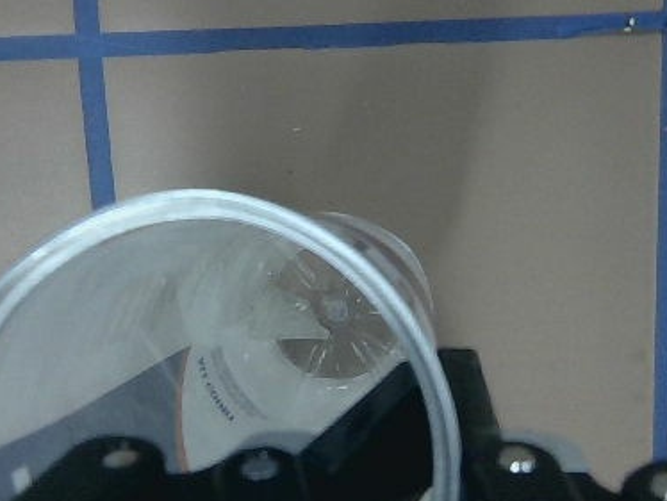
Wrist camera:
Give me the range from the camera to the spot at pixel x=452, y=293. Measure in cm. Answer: 36.3 cm.
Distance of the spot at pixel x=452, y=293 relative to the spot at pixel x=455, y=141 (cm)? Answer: 6.6 cm.
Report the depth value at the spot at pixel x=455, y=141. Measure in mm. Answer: 348 mm.
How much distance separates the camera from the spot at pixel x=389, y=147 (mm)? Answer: 348 mm.
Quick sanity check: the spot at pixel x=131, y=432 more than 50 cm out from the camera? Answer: Nope.
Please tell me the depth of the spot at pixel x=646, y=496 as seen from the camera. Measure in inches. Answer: 4.2 in.
